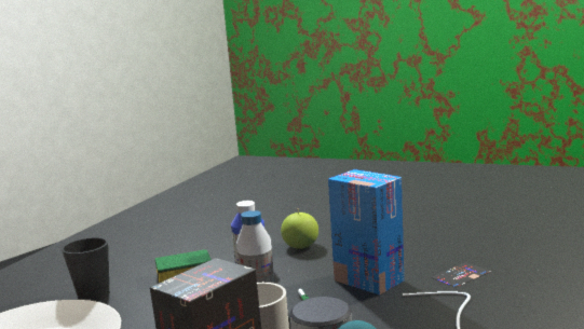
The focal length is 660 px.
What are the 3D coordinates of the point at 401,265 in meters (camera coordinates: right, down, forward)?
(0.173, 0.162, 1.031)

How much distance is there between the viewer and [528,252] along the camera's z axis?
1.114m

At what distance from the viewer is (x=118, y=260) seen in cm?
123.3

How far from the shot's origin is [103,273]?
105.7 cm

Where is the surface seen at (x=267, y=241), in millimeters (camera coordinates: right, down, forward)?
(-37, 116, 985)

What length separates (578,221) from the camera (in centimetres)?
124.3

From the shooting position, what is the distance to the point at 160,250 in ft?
4.154

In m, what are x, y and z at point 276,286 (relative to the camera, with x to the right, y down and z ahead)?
(-0.020, 0.158, 0.840)

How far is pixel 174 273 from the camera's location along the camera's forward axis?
3.602 feet

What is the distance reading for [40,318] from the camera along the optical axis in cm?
98.9

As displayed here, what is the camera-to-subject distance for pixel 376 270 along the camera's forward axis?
0.993 metres

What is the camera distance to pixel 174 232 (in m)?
1.365
